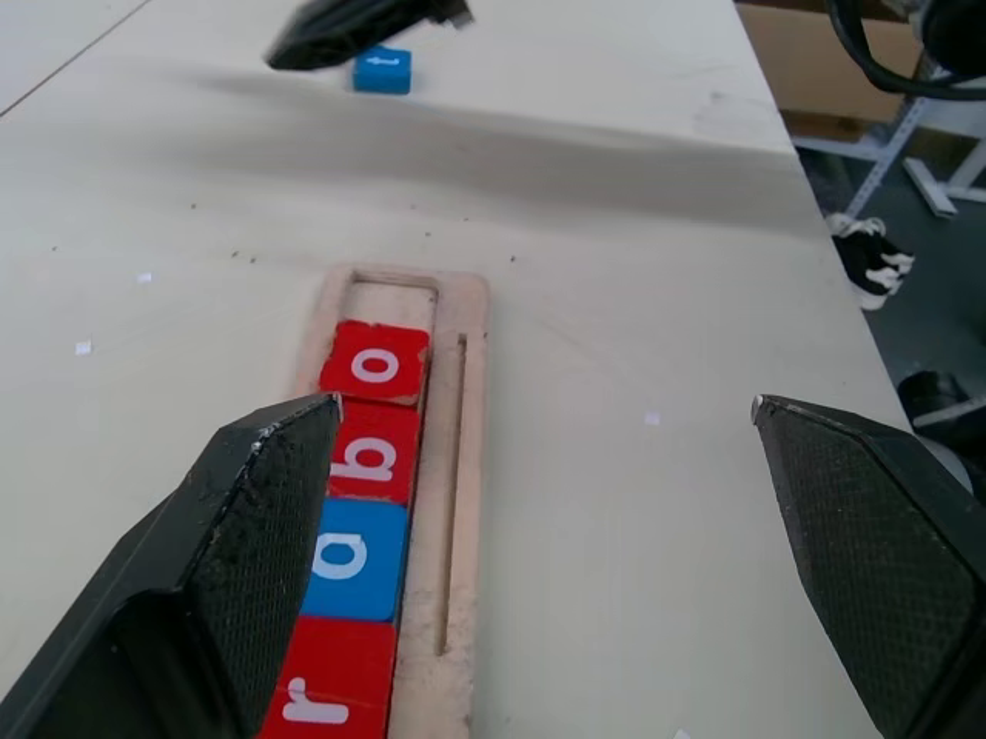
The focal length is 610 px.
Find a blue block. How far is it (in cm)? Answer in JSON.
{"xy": [379, 70], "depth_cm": 31.6}
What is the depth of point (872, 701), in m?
0.07
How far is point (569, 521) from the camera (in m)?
0.17
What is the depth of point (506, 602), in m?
0.15
